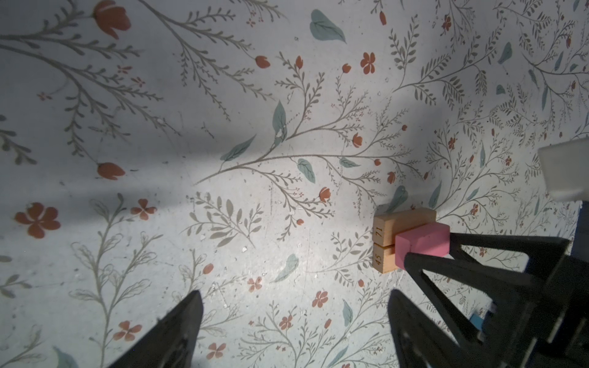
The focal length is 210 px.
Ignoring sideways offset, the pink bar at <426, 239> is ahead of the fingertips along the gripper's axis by 0.086 m.
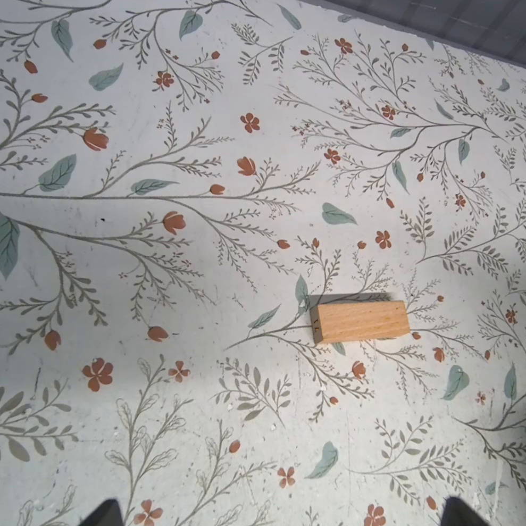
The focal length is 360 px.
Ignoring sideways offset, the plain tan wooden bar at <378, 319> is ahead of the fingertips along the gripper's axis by 0.176 m.
